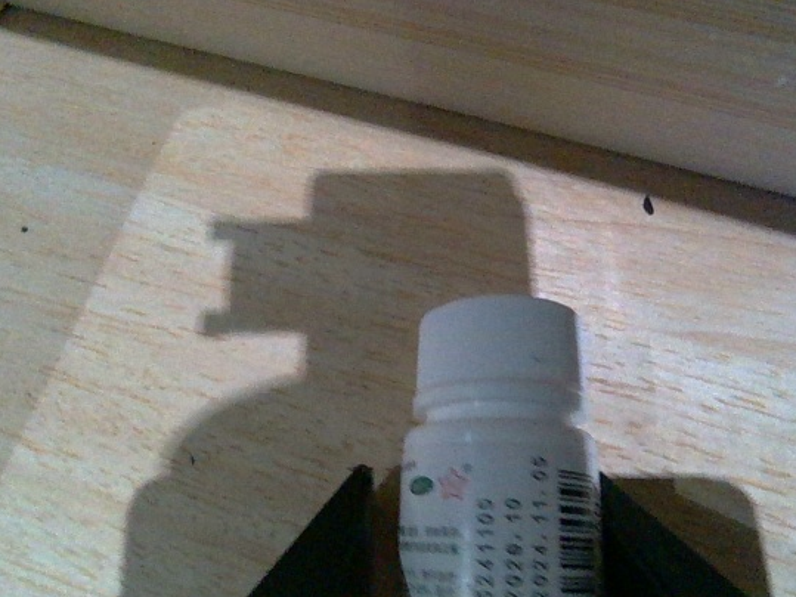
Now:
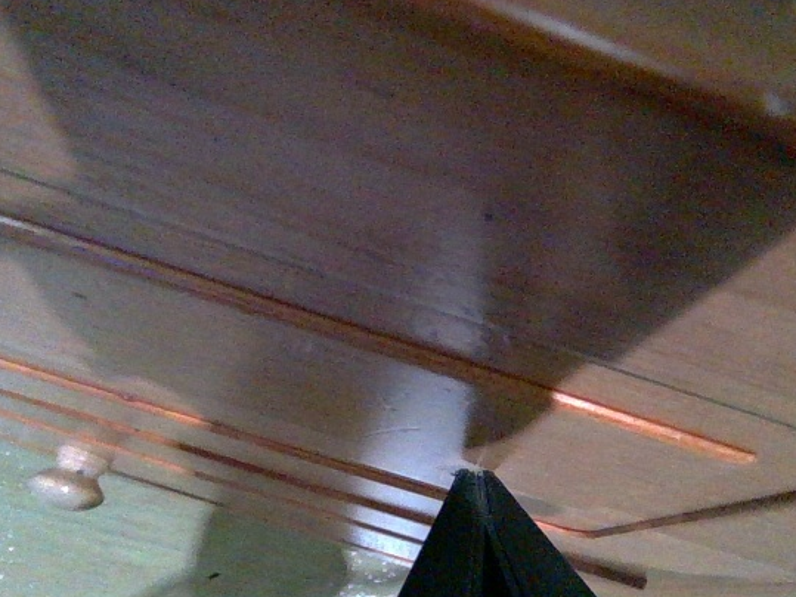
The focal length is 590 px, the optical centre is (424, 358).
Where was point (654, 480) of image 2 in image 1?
out of view
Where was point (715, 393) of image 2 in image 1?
out of view
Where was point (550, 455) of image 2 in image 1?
out of view
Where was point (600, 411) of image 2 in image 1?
out of view
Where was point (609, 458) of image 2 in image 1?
out of view
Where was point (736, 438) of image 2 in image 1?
out of view
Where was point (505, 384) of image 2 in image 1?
out of view
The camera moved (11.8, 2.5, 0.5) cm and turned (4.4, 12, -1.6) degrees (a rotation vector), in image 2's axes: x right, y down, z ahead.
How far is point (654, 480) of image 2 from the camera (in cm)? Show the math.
Same point in image 1: out of view, so can't triangulate
Depth ≈ 9.0 cm
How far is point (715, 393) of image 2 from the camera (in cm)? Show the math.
Same point in image 1: out of view, so can't triangulate
Depth ≈ 6.5 cm
